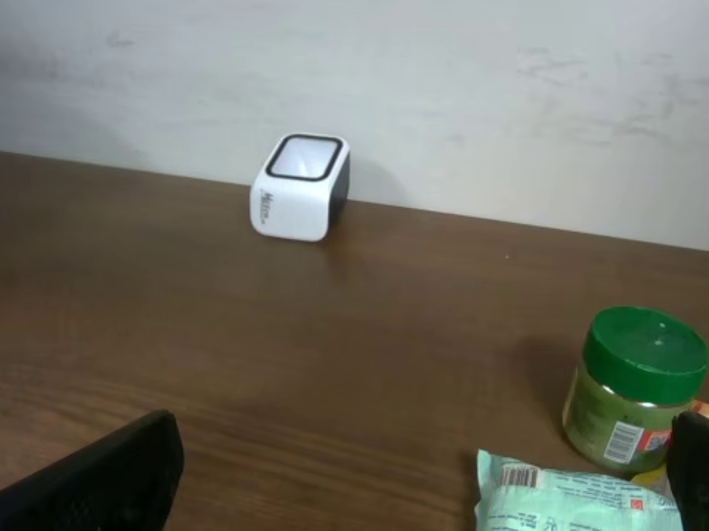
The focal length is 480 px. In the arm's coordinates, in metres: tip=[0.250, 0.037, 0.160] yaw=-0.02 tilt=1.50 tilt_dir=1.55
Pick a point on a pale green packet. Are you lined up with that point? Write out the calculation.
Pale green packet: pixel (535, 499)
Going straight down, the gripper lands: below the picture
Error right in the picture ≈ 0.064 m
Error up in the picture ≈ 0.082 m
Picture right, in the arm's axes = (cos(yaw), sin(yaw)) = (cos(-0.02), sin(-0.02)) = (1.000, -0.020)
Picture up, in the arm's axes = (-sin(yaw), cos(yaw)) = (0.020, 1.000)
Move = error right * picture right + error up * picture up = 0.064 * (1.000, -0.020) + 0.082 * (0.020, 1.000) = (0.066, 0.081) m
Target = tip + move = (0.250, 0.037) + (0.066, 0.081) = (0.316, 0.118) m
Length of the move = sqrt(0.066^2 + 0.081^2) = 0.104 m
Lined up (within 0.02 m)? 0.104 >= 0.02, so no
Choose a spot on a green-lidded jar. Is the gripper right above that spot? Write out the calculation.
Green-lidded jar: pixel (640, 370)
Going straight down, the gripper lands: below the picture
Error right in the picture ≈ 0.122 m
Error up in the picture ≈ 0.130 m
Picture right, in the arm's axes = (cos(yaw), sin(yaw)) = (cos(-0.02), sin(-0.02)) = (1.000, -0.020)
Picture up, in the arm's axes = (-sin(yaw), cos(yaw)) = (0.020, 1.000)
Move = error right * picture right + error up * picture up = 0.122 * (1.000, -0.020) + 0.130 * (0.020, 1.000) = (0.125, 0.128) m
Target = tip + move = (0.250, 0.037) + (0.125, 0.128) = (0.375, 0.165) m
Length of the move = sqrt(0.125^2 + 0.128^2) = 0.179 m
Lined up (within 0.02 m)? 0.179 >= 0.02, so no
